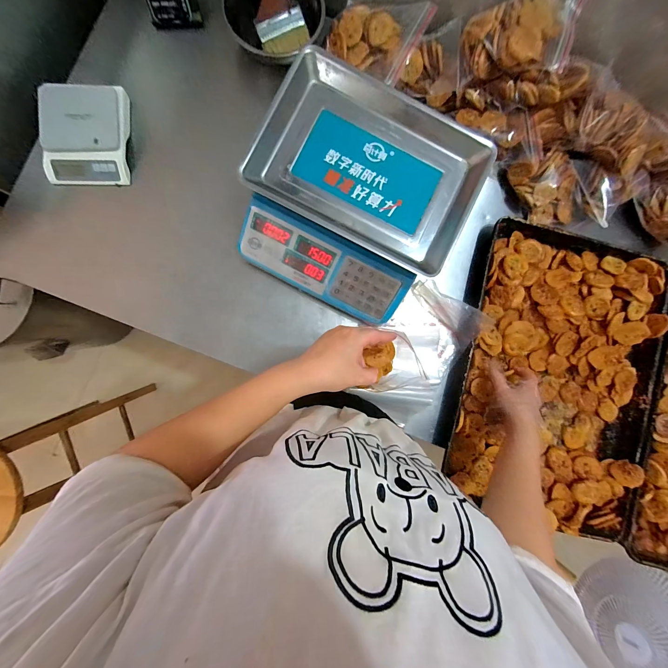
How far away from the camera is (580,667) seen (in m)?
0.184

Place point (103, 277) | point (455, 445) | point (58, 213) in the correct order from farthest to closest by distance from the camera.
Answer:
1. point (103, 277)
2. point (58, 213)
3. point (455, 445)

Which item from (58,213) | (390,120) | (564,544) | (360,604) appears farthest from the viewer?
(564,544)

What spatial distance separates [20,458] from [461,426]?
159.8 cm

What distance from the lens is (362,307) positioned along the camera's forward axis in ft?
1.875

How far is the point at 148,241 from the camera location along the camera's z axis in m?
0.798

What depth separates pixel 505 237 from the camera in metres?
0.640

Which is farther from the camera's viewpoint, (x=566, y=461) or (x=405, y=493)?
(x=566, y=461)

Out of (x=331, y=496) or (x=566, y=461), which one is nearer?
(x=331, y=496)

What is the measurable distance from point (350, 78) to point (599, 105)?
481mm

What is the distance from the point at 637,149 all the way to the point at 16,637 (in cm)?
96.5

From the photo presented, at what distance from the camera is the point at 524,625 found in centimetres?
18.2

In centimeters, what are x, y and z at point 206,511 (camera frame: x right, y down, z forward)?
(-8.6, 12.0, 19.6)

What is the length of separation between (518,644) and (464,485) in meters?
0.460

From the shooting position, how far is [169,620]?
13.8cm

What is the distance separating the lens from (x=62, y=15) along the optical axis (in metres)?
0.577

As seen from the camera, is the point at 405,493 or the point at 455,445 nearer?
the point at 405,493

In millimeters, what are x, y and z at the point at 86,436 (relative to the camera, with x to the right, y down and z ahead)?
(-1099, 453, 1287)

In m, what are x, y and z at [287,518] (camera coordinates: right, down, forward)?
(-0.029, 0.116, 0.183)

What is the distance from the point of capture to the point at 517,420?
486 millimetres

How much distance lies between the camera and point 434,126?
52.1cm

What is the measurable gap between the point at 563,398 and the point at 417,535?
24.66 inches

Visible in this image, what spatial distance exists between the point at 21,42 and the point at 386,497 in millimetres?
982
